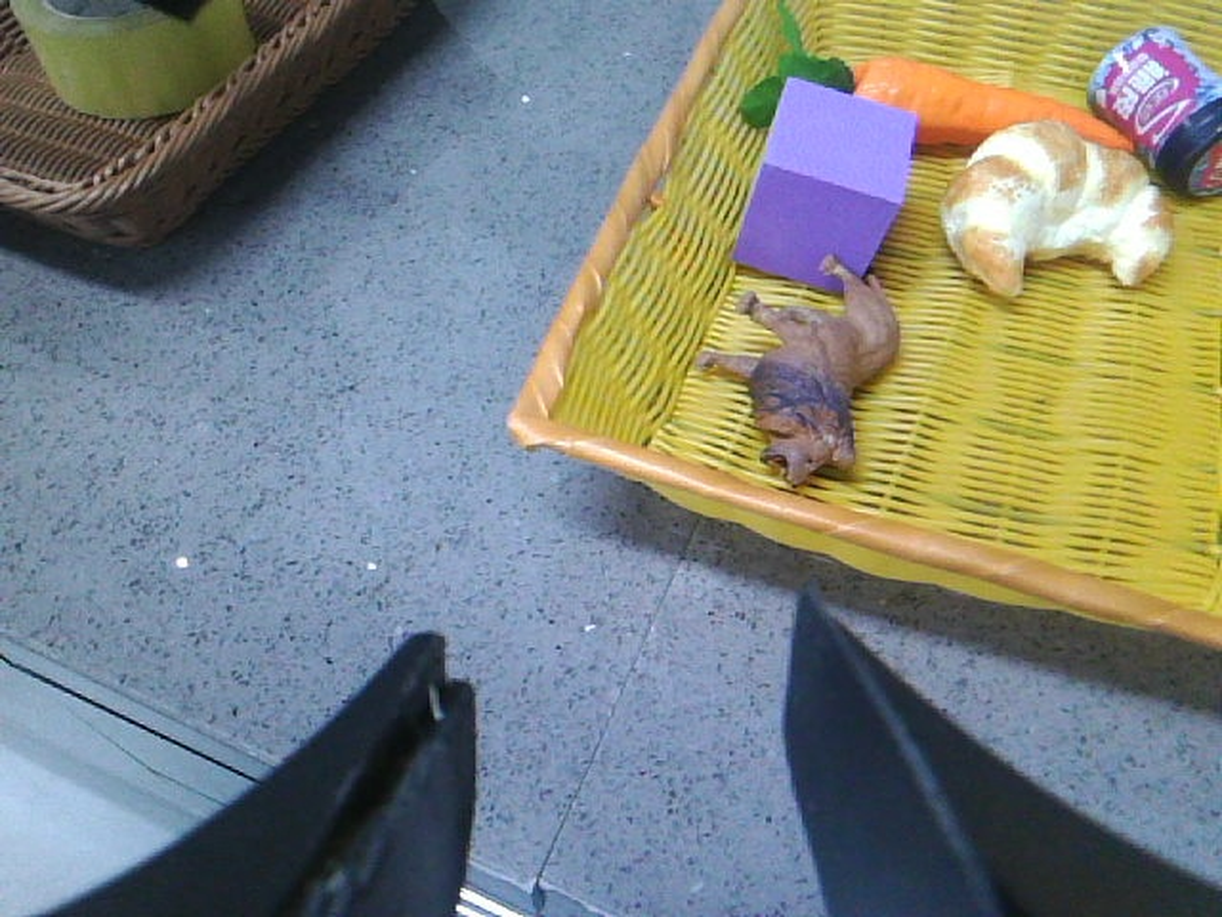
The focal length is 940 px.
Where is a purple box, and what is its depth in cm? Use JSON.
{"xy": [829, 190], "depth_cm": 38.8}
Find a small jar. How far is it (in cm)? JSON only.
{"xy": [1156, 94], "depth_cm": 44.7}
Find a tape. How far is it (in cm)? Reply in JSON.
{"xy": [117, 58], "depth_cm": 48.0}
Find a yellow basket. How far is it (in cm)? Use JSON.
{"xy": [1041, 438], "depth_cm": 38.3}
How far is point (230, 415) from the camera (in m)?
0.407
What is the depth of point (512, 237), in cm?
47.0
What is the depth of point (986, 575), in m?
0.280
